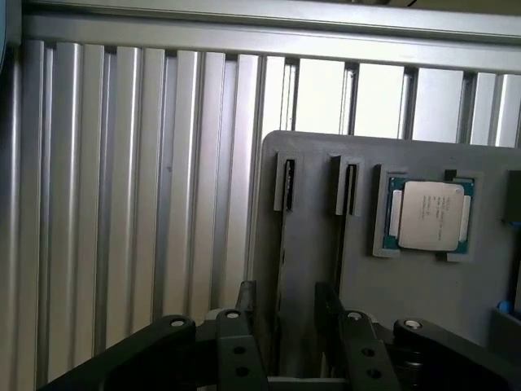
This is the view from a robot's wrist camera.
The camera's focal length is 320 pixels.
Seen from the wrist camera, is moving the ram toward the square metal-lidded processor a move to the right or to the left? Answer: Right.
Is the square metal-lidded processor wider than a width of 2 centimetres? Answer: Yes.
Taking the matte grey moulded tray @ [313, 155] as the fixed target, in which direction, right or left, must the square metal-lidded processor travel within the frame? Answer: Left.
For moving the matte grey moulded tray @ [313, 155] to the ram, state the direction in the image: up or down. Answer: Down.
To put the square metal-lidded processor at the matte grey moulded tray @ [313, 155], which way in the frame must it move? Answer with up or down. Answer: Up.
